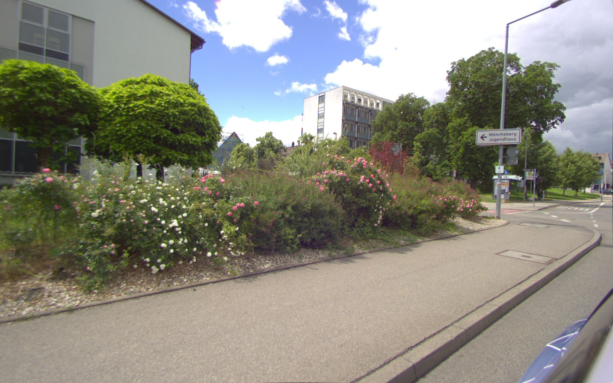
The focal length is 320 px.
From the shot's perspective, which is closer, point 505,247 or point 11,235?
point 11,235

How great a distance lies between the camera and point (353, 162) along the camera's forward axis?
285 inches

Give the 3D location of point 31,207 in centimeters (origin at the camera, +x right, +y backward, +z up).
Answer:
(-359, -419, -25)

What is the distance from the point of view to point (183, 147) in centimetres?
910

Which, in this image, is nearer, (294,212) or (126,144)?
(294,212)

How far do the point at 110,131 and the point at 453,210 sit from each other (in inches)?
458

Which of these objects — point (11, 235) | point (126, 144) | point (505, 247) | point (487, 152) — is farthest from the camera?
point (487, 152)

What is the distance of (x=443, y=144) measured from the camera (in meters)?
46.1

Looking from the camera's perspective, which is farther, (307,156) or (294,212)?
(307,156)

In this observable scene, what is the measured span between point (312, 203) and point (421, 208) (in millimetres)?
4188

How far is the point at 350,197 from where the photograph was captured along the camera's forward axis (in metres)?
6.79

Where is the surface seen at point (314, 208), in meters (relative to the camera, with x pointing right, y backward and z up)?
(0.24, -6.00, -0.39)

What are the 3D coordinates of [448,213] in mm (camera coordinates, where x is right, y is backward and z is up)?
(4532, -9869, -769)

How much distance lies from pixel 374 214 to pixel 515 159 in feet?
167

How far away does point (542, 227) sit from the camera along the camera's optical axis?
11.2 metres

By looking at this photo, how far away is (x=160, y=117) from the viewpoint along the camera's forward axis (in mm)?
8565

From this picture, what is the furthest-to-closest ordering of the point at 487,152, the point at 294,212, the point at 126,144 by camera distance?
the point at 487,152 → the point at 126,144 → the point at 294,212

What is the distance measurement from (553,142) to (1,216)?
66672 millimetres

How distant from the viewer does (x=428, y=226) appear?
27.6 ft

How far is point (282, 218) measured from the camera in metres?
5.77

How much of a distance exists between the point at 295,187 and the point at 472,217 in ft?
28.4

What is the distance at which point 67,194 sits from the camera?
417 cm

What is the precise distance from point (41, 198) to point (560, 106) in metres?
45.9
